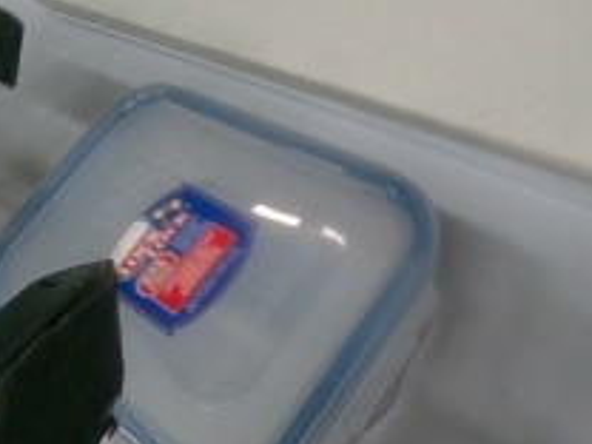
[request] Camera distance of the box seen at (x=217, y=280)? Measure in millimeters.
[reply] 155 mm from the camera.
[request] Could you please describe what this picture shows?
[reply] The picture shows a translucent food container with a blue-edged lid and a blue and red label, resting on a pale surface with dark gripper fingers at the left edge.
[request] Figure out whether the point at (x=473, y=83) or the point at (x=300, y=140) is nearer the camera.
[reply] The point at (x=300, y=140) is nearer the lens.
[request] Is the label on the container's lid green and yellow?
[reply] No, it is mainly blue and red.
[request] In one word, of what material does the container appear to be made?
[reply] Plastic
